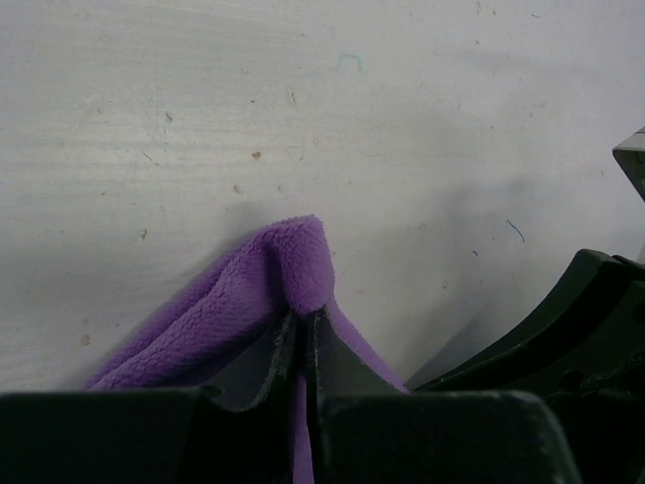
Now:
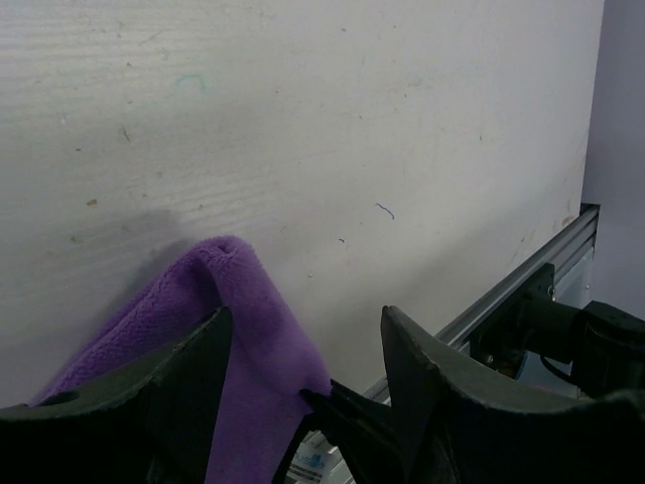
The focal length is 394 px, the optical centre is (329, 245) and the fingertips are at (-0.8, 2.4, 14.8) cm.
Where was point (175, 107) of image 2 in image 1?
[336, 81]
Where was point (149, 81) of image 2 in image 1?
[317, 51]
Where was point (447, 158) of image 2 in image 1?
[572, 188]
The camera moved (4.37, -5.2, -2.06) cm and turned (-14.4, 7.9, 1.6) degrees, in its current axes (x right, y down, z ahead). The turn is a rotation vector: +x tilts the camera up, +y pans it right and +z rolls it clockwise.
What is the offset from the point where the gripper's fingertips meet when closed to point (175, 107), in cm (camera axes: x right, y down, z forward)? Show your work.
Same point in image 1: (336, 81)
Lens distortion: small
With the camera's turn undone = (336, 81) rotated by (14.4, -7.9, -1.6) degrees = (271, -54)
Disparity in y = -54 − 107 = -161 px
Pixels from centre = -54 − 245 = -299 px
Depth = (focal length × move down − pixels from centre × move ahead) / disparity = (394 × (-5.2) − (-299) × (-2.06)) / (-161) = (-2048.8 − 615.94) / (-161) = -2664.74 / (-161) = 16.6 cm
Right of the camera = (x − centre x) × depth / focal length = (175 − 329) × 16.6 / 394 = -6.5 cm
Down from the camera = (y − centre y) × depth / focal length = (107 − 245) × 16.6 / 394 = -5.8 cm
Offset = (right, down, depth) − fingertips = (-6.5, -5.8, 16.6) − (-0.8, 2.4, 14.8) = (-5.7, -8.2, 1.8) cm
Between the fingers? no
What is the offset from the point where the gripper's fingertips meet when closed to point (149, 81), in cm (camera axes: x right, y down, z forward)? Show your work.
Same point in image 1: (317, 51)
Lens distortion: small
With the camera's turn undone = (317, 51) rotated by (14.4, -7.9, -1.6) degrees = (246, -97)
Disparity in y = -97 − 81 = -178 px
Pixels from centre = -97 − 245 = -342 px
Depth = (focal length × move down − pixels from centre × move ahead) / disparity = (394 × (-5.2) − (-342) × (-2.06)) / (-178) = (-2048.8 − 704.52) / (-178) = -2753.32 / (-178) = 15.5 cm
Right of the camera = (x − centre x) × depth / focal length = (149 − 329) × 15.5 / 394 = -7.1 cm
Down from the camera = (y − centre y) × depth / focal length = (81 − 245) × 15.5 / 394 = -6.5 cm
Offset = (right, down, depth) − fingertips = (-7.1, -6.5, 15.5) − (-0.8, 2.4, 14.8) = (-6.3, -8.9, 0.7) cm
Between the fingers? no
